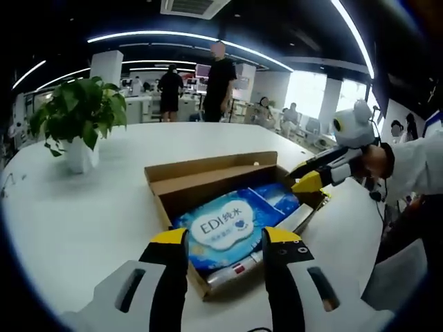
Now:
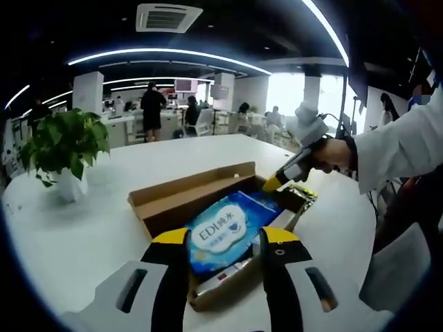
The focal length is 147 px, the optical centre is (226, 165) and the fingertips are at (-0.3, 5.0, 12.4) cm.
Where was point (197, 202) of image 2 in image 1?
[214, 185]
